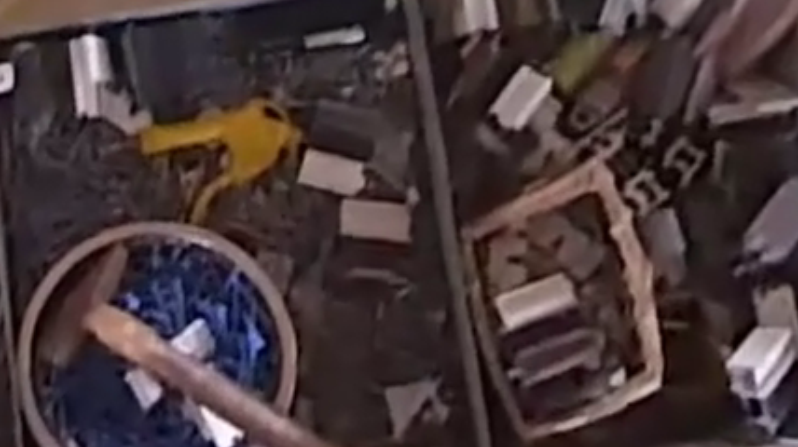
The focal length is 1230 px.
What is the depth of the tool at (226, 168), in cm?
98.2
